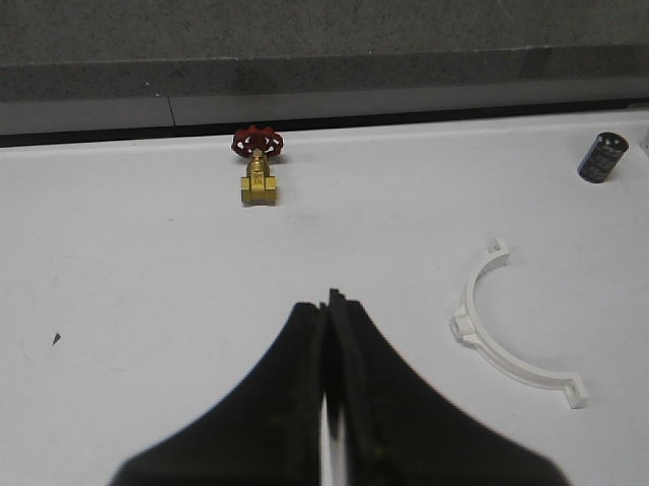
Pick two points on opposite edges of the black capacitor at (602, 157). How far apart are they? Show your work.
Physical size ~ 2.7 cm
Endpoints: (590, 149), (613, 165)
Size in the image = sqrt((613 - 590)**2 + (165 - 149)**2) = 28 px
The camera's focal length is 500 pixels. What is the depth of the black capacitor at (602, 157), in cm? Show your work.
Distance from the camera = focal length * physical size / size in the image = 500 * 2.7 / 28 = 48.2 cm
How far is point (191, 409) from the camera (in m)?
0.361
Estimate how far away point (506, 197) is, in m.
0.508
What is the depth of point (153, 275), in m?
0.432
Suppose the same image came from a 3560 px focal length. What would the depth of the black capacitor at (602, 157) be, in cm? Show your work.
Distance from the camera = focal length * physical size / size in the image = 3560 * 2.7 / 28 = 343.3 cm
